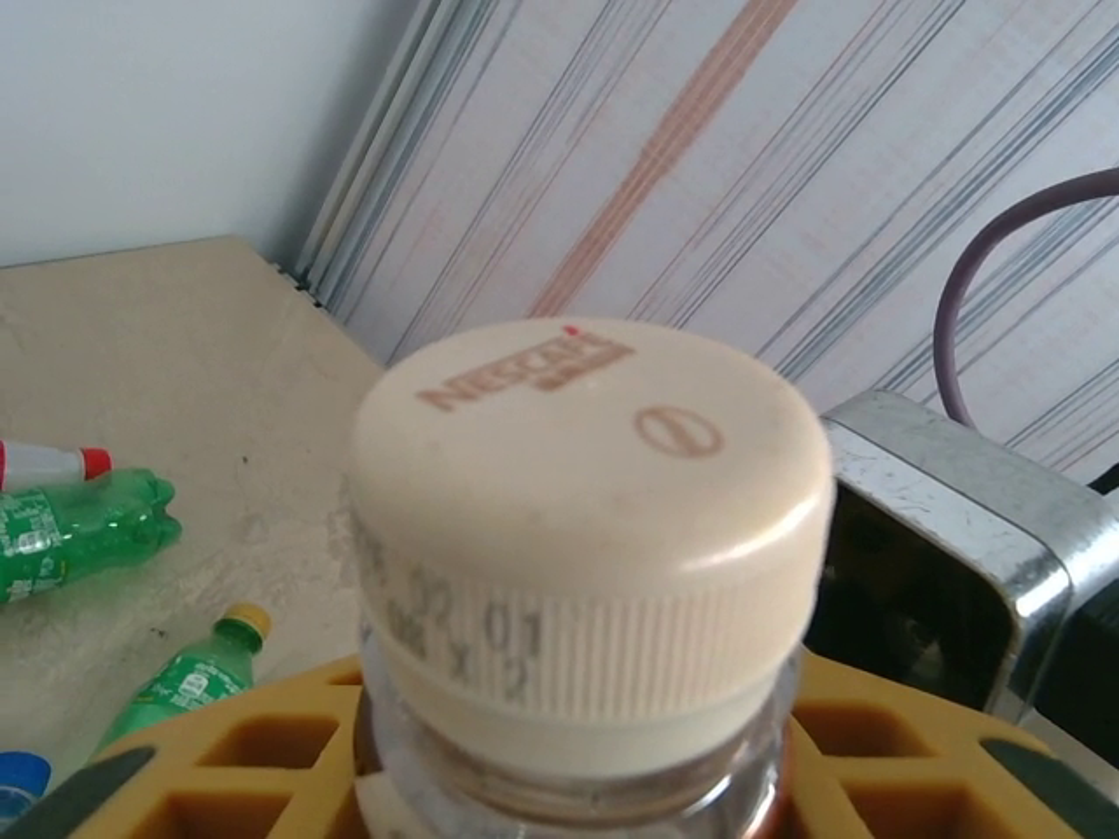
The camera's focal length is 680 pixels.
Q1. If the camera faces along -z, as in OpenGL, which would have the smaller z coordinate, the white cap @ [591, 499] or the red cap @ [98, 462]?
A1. the red cap

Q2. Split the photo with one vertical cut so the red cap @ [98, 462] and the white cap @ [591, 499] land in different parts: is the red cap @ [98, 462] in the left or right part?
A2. left

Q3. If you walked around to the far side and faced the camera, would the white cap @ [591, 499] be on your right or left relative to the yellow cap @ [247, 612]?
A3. left

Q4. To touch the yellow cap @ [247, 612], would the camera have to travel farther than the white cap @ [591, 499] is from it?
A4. yes

